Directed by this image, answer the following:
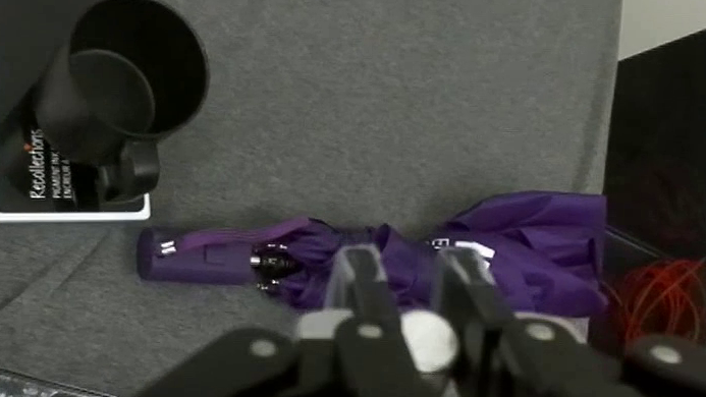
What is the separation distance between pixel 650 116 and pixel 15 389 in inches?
71.44

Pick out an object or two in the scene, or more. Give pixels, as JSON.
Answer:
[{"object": "mug", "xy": [94, 106]}]

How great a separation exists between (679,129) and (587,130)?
1351 mm

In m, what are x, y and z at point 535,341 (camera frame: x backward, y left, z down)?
(-0.128, -0.030, 0.024)

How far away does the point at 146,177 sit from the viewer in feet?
1.337

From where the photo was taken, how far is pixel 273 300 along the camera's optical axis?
555mm

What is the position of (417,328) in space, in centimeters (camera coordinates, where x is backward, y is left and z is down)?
(-14.6, -1.2, 2.5)

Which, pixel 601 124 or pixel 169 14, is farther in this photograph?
pixel 601 124

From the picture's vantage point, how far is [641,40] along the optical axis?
1.027 m

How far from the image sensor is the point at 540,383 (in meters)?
0.111

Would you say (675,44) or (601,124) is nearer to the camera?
(601,124)

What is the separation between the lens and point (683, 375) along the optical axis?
119 mm

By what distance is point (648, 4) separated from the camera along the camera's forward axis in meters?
0.960

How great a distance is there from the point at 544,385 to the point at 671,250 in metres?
1.954

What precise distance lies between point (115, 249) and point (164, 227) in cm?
3.9

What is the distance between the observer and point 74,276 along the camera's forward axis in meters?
0.476

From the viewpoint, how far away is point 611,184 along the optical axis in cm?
184.2

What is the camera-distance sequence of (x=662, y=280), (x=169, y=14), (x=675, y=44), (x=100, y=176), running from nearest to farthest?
(x=169, y=14), (x=100, y=176), (x=662, y=280), (x=675, y=44)
